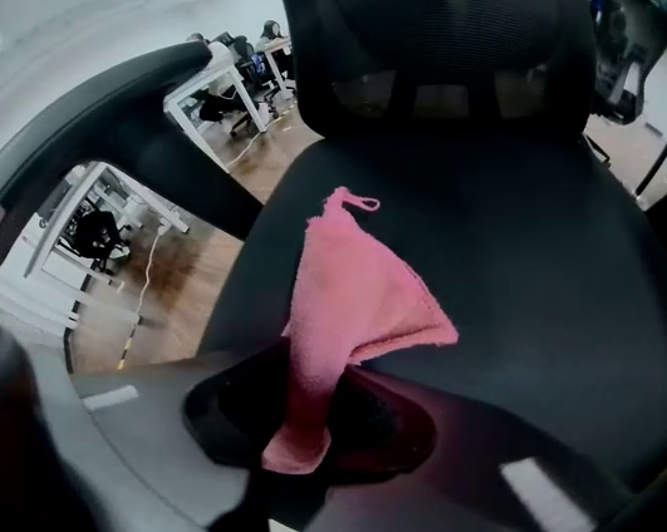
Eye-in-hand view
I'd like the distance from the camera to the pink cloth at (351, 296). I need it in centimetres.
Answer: 8.9 centimetres.
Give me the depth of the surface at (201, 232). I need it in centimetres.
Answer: 100.1 centimetres.
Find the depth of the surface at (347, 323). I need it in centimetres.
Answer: 8.7 centimetres.
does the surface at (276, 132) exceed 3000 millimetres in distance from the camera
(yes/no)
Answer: No.
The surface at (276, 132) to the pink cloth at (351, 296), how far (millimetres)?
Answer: 1902 millimetres.
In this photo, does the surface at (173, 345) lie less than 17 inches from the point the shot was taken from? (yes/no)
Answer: No.
